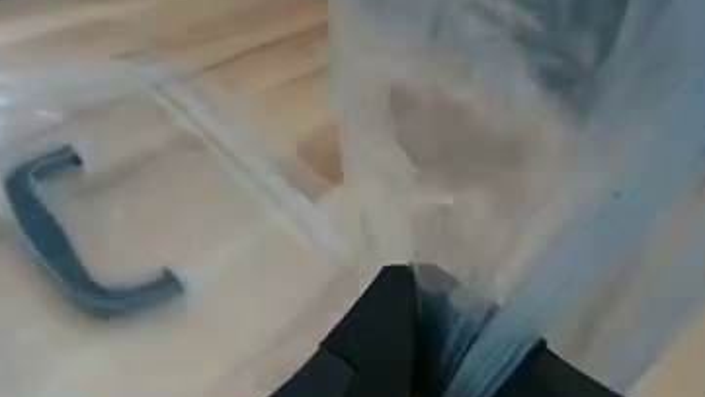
Which is further into the scene, the surface at 297,57 or the surface at 180,175?
A. the surface at 297,57
B. the surface at 180,175

A.

Depth of the surface at 98,75 from the viewer?
A. 0.381 m
B. 0.211 m

A.

How far does the camera sit from the surface at 112,329?
A. 0.242 m
B. 0.124 m

A.

The surface at 436,294 further away than the surface at 133,159?
A. No
B. Yes

A.

